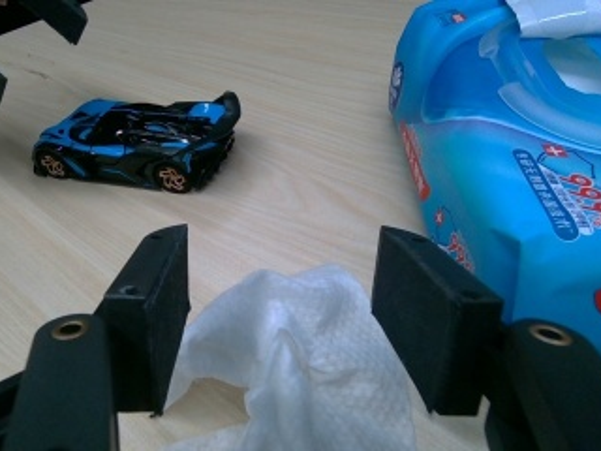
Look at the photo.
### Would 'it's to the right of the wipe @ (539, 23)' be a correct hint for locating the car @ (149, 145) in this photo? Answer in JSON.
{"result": "no"}

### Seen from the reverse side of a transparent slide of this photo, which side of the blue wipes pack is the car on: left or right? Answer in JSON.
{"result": "right"}

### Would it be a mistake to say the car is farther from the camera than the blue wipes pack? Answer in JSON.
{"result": "no"}

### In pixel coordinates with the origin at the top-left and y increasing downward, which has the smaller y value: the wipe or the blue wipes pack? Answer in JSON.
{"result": "the wipe"}

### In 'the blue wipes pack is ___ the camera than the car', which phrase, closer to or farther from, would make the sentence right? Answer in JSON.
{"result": "closer to"}

